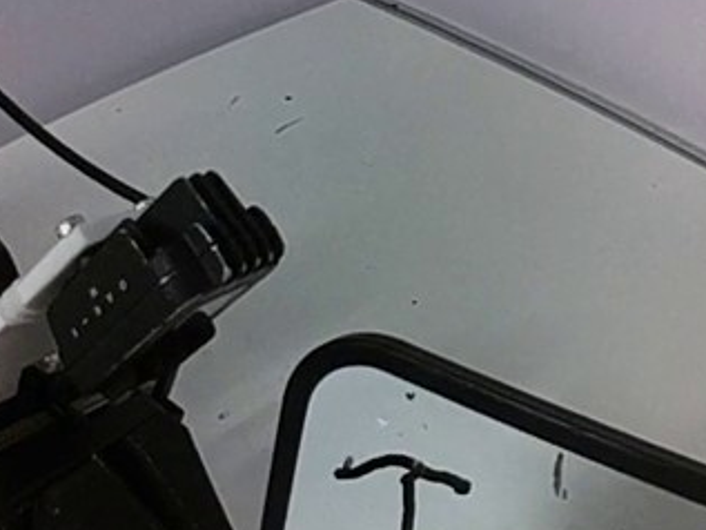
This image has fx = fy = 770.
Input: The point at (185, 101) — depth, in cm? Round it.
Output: About 61 cm from the camera.
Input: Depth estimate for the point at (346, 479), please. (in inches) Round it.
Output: 6 in, roughly.
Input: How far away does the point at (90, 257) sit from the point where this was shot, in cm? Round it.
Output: About 15 cm.
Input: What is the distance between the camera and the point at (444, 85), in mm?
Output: Roughly 608 mm from the viewpoint.
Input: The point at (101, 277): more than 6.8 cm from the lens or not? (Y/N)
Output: Y
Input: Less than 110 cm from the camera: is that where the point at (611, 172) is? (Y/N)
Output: Y
